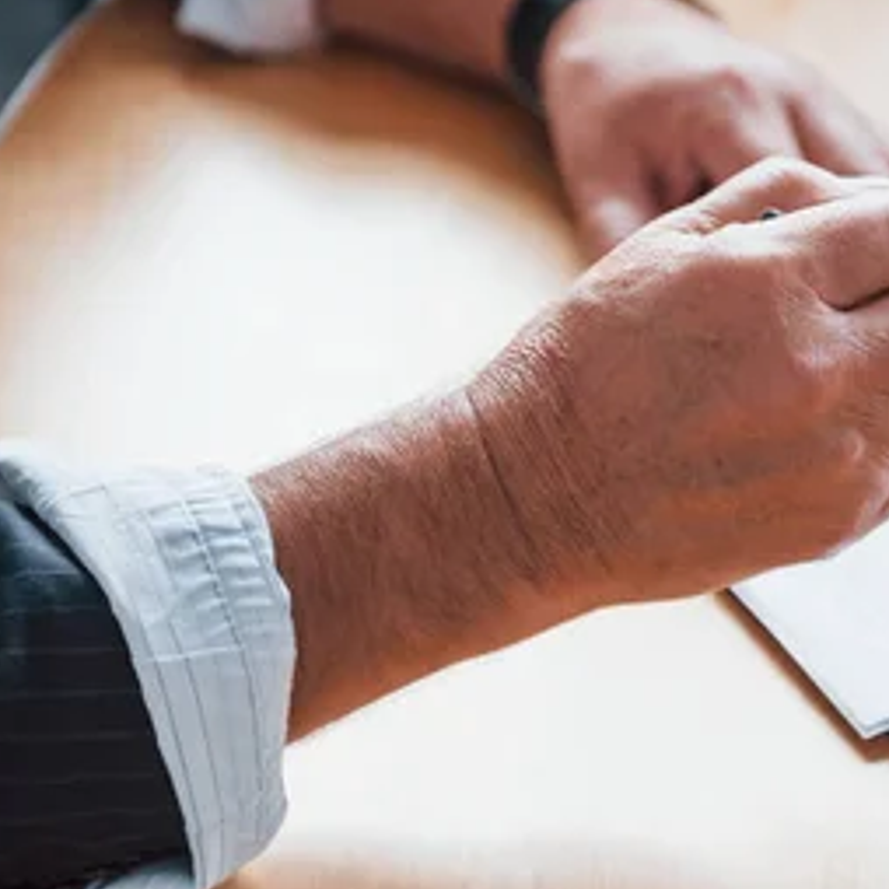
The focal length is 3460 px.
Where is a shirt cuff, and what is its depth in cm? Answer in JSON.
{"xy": [183, 645], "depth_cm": 87.1}
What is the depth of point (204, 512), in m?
0.884
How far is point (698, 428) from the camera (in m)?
0.896
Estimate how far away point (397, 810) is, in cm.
89.8
